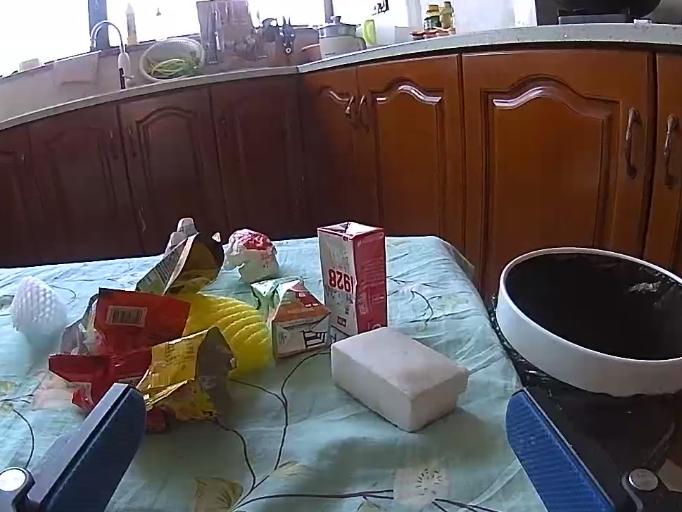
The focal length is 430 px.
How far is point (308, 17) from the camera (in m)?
2.164
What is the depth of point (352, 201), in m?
1.469
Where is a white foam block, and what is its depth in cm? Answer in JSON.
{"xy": [399, 376], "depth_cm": 23.9}
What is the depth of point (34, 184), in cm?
130.4
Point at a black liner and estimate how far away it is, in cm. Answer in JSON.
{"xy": [607, 322], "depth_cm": 37.4}
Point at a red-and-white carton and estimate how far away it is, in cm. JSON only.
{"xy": [353, 288], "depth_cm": 32.9}
